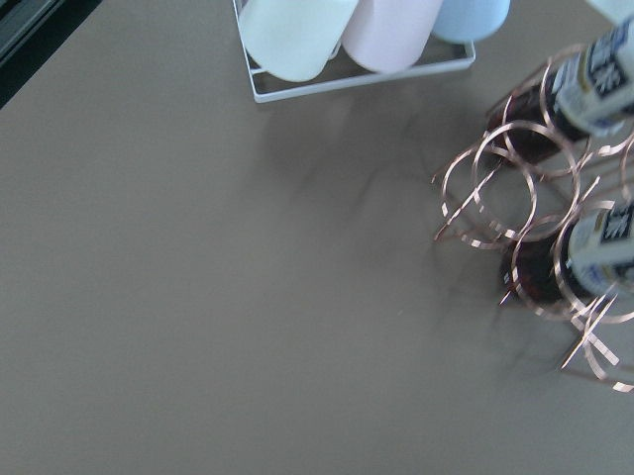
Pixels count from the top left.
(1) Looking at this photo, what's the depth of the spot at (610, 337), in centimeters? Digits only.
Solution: 49.9
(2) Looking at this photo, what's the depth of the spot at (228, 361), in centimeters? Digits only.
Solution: 43.1
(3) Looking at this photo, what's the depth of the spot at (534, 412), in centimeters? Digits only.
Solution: 47.5
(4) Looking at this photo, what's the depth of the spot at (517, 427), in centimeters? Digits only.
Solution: 47.0
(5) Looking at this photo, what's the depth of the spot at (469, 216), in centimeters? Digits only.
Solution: 48.8
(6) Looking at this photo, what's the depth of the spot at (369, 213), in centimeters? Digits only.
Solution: 47.0
